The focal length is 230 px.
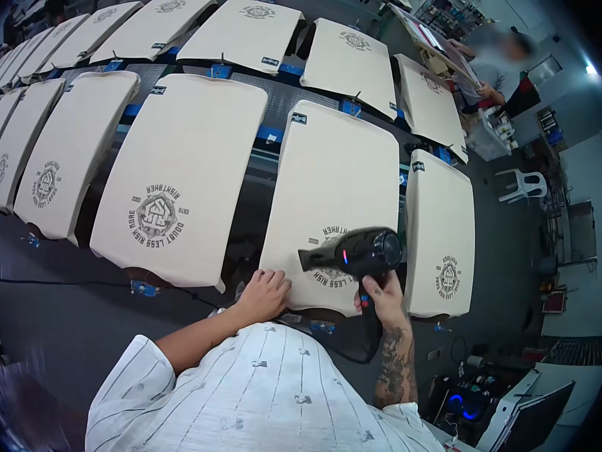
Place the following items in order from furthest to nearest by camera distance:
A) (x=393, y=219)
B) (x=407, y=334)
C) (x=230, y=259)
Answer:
1. (x=230, y=259)
2. (x=393, y=219)
3. (x=407, y=334)

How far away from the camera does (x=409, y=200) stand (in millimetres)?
826

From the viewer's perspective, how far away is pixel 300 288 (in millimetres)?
605

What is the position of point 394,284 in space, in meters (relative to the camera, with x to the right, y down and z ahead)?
(0.164, 0.101, 0.370)

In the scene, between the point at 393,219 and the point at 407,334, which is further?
the point at 393,219

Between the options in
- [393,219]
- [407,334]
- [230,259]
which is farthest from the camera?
[230,259]

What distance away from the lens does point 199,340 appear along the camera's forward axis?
38.4 centimetres

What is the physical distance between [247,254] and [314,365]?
0.55 metres

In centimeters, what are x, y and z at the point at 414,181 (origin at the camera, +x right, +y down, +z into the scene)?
(44.0, -17.1, 80.5)

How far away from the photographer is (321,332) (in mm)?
581

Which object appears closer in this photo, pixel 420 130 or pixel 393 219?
pixel 393 219

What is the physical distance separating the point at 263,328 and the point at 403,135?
191.6 centimetres

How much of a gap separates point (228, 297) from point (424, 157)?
0.90 metres

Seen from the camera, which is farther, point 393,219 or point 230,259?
point 230,259

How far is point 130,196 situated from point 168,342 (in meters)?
0.40

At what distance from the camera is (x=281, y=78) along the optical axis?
771 millimetres

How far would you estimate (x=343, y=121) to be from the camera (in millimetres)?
735

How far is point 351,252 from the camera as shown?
0.44 metres

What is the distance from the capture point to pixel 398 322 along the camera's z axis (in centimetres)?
35.0

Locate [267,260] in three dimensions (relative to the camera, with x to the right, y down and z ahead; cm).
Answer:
(-8.6, 9.1, 59.5)

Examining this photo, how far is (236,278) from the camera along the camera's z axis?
0.72 m

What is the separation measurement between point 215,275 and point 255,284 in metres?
0.12

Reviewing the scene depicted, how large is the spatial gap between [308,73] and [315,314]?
83.8 centimetres
